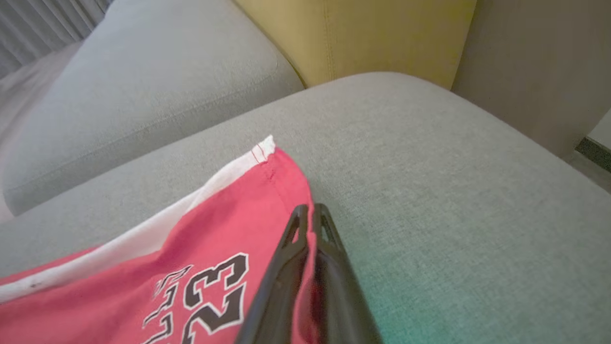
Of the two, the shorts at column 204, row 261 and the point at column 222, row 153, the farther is the point at column 222, row 153.
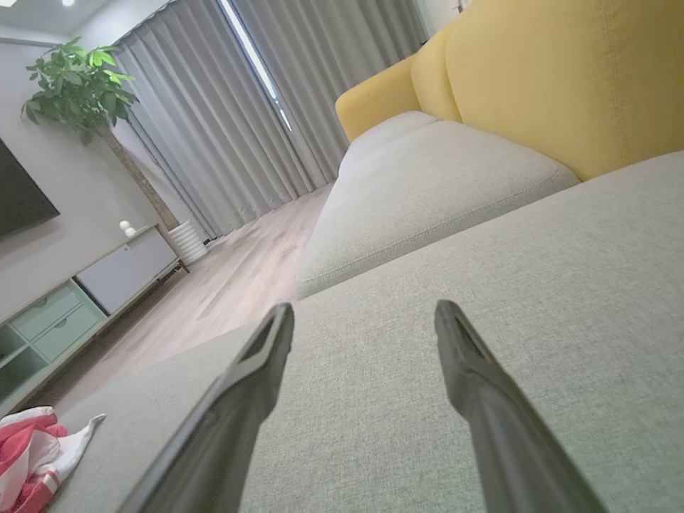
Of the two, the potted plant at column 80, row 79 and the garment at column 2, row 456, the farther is the potted plant.
